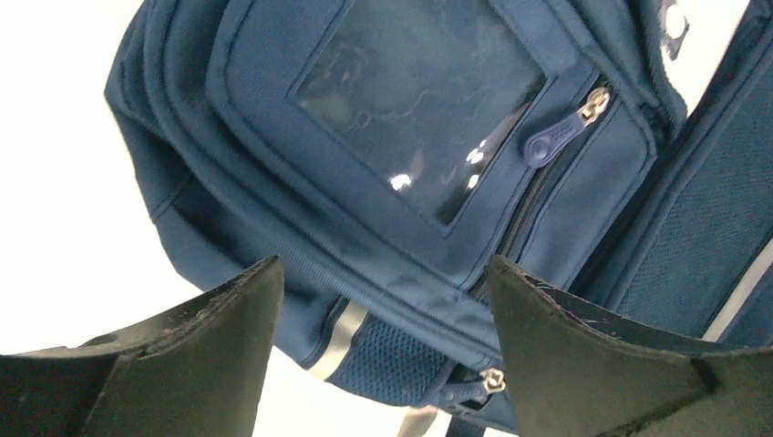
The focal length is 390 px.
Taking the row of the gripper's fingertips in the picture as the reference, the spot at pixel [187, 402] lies below it.
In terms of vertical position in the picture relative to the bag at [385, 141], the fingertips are further down.
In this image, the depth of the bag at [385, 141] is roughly 15.2cm.
